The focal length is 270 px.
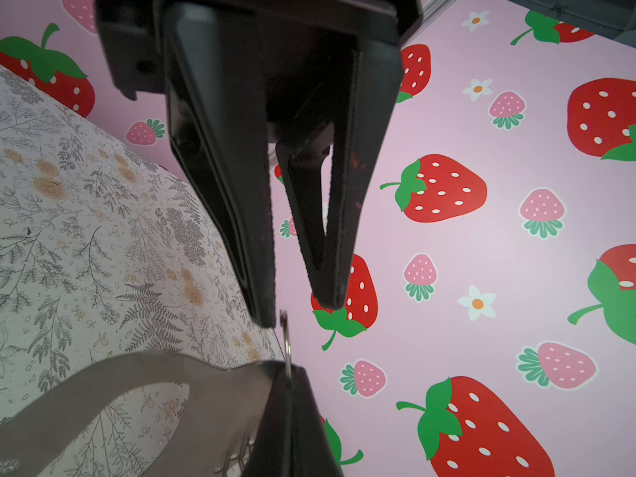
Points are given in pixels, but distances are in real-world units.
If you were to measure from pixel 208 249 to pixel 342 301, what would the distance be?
0.594 meters

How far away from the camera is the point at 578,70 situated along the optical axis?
0.624m

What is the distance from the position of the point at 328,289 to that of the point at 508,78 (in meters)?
0.825

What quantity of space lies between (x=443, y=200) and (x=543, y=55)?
15.32 inches

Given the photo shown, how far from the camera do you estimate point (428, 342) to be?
56.8 centimetres

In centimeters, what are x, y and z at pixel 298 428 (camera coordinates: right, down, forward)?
(-0.5, 4.4, 6.7)

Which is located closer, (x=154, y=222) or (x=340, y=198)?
(x=340, y=198)

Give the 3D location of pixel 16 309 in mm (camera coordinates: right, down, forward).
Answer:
(-303, 67, 240)

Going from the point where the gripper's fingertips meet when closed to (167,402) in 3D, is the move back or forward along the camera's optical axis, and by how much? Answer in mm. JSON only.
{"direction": "forward", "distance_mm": 229}

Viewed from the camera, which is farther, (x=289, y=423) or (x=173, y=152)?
(x=173, y=152)

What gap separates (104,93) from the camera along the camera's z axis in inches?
21.44

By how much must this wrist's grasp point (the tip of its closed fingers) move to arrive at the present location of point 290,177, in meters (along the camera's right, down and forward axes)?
(-0.002, -0.074, 0.024)

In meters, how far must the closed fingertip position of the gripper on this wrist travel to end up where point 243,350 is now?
0.470

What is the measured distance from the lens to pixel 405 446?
20.74 inches

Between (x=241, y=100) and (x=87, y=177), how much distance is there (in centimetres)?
52.3

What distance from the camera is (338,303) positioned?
9.4cm

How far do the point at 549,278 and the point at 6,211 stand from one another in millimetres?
827

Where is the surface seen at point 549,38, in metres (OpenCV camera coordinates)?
(0.533, -0.437, 0.671)

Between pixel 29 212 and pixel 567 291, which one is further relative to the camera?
pixel 567 291

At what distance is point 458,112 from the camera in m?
0.700

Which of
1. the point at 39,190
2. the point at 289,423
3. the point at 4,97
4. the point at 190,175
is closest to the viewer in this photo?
the point at 289,423

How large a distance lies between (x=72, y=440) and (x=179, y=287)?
25.6cm

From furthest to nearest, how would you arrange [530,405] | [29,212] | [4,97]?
[530,405], [4,97], [29,212]

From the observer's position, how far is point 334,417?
585 mm

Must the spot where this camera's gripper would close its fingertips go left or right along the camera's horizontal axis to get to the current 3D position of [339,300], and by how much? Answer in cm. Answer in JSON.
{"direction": "right", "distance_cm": 1.8}

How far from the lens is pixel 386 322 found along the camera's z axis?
24.02 inches

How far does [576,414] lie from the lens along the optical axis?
1.514ft
